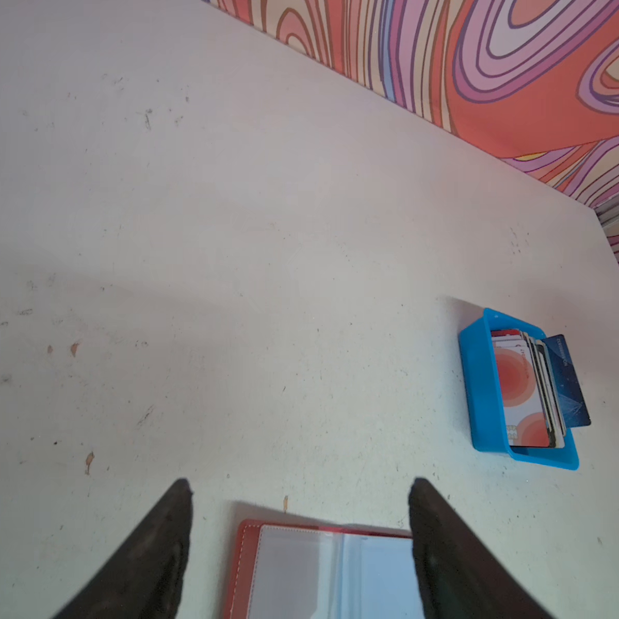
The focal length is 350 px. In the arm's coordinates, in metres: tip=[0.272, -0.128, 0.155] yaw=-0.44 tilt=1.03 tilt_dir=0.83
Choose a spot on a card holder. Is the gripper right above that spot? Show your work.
Card holder: pixel (327, 573)
Spot straight below the gripper: (191, 505)
Offset right in the image ~ 0.087 m
Offset up in the image ~ -0.036 m
Image right, in the arm's axes = (cos(yaw), sin(yaw)) = (cos(-0.44), sin(-0.44)) = (0.905, -0.426)
Image up, in the arm's axes = (-sin(yaw), cos(yaw)) = (0.426, 0.905)
Move = offset right * image right + offset up * image up = 0.087 * (0.905, -0.426) + (-0.036) * (0.426, 0.905) = (0.063, -0.070) m
Target = tip + move = (0.272, -0.128) + (0.063, -0.070) = (0.335, -0.198) m
Length of the move = sqrt(0.063**2 + (-0.070)**2) = 0.094 m
Lined up (within 0.02 m)? 0.094 >= 0.02, so no
